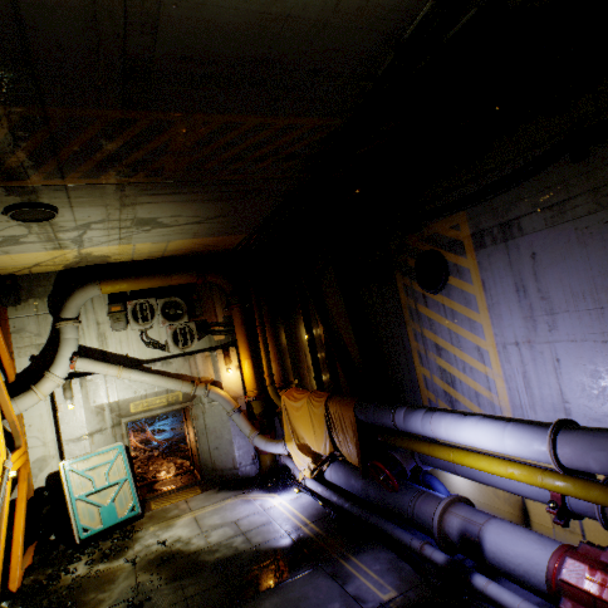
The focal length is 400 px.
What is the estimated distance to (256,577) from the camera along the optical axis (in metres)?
7.09

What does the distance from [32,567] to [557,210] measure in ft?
39.7

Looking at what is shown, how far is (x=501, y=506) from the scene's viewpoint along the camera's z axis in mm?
7191

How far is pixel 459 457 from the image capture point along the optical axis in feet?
21.0

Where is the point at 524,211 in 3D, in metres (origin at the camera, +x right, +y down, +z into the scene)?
(3.19, -1.33, 6.04)

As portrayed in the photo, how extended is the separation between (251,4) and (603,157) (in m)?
4.43

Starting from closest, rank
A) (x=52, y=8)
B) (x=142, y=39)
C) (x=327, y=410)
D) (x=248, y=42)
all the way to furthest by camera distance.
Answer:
(x=52, y=8)
(x=142, y=39)
(x=248, y=42)
(x=327, y=410)

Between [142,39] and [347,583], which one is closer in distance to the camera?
[142,39]

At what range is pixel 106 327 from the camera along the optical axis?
11.5 meters

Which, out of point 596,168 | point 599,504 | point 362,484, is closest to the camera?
point 599,504

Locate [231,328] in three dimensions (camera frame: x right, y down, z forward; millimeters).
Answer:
(-2426, 836, 13165)

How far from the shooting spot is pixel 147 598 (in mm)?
6936

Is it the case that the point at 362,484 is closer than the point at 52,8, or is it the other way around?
the point at 52,8

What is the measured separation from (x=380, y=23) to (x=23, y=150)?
461cm

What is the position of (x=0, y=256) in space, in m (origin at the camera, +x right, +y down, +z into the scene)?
(-7.04, -1.07, 8.95)

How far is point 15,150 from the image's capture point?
5.02 m

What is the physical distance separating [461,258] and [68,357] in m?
9.88

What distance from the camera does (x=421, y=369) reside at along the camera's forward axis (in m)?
8.48

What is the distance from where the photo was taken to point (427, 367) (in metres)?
8.31

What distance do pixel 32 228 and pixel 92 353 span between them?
4.71m

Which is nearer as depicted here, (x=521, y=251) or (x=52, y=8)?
(x=52, y=8)

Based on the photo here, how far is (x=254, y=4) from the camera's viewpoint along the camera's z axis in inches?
144
